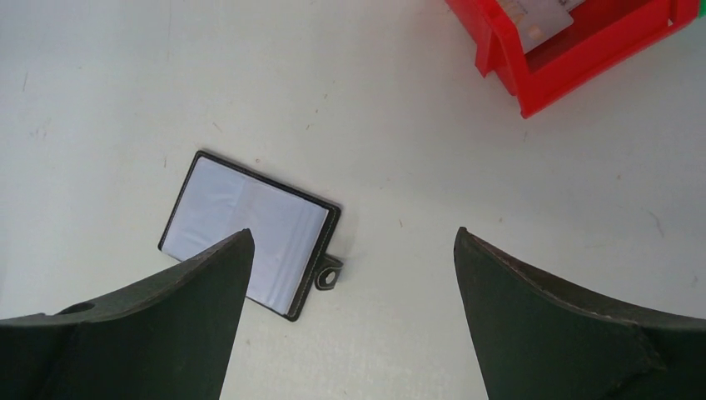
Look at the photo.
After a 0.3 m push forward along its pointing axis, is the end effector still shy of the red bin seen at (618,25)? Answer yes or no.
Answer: no
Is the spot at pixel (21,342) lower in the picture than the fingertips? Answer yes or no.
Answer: yes
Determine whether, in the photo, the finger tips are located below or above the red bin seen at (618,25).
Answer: below
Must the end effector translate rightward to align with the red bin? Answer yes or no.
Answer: yes
